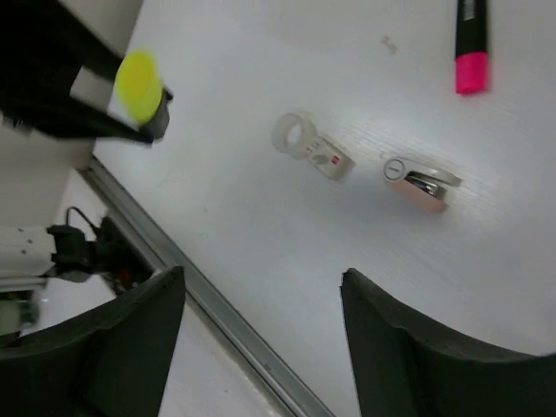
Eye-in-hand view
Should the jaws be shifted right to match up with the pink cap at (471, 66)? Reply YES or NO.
YES
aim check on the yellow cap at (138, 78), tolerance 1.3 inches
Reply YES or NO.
NO
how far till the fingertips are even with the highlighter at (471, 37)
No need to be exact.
28 centimetres
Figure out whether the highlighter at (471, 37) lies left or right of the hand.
Right
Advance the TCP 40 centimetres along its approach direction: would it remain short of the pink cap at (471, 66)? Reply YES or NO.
NO
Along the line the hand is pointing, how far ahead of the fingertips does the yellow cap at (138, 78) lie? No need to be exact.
8 centimetres
